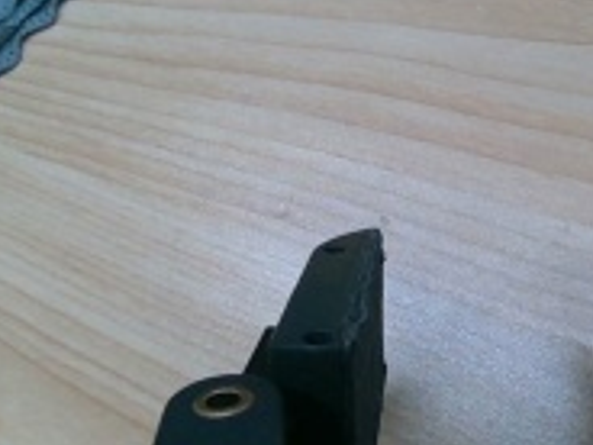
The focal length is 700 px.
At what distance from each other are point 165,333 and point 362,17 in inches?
3.38

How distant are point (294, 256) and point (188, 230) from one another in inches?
0.87

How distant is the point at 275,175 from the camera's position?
0.469 feet

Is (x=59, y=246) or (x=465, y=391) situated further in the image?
(x=59, y=246)

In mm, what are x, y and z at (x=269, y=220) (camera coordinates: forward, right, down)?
(136, -5, 0)

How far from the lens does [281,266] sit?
13.0 cm

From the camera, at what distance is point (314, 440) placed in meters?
0.074

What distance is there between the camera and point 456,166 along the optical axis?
134mm

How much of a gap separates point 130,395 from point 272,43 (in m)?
0.086

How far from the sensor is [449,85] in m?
0.148

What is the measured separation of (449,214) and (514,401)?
38 millimetres

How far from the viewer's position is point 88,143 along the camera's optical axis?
0.159 meters

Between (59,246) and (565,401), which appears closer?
(565,401)

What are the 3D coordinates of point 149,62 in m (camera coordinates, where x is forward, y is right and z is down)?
(0.171, -0.032, -0.036)

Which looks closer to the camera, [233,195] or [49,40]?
[233,195]

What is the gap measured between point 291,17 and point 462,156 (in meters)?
0.059

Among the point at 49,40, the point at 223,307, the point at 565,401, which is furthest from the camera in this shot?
the point at 49,40

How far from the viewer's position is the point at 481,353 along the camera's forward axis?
111mm

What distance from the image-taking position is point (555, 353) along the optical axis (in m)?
0.107

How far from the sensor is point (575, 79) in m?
0.141

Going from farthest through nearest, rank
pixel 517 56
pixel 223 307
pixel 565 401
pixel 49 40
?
pixel 49 40 → pixel 517 56 → pixel 223 307 → pixel 565 401

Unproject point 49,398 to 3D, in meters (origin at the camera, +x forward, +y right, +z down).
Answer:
(0.125, -0.040, 0.029)
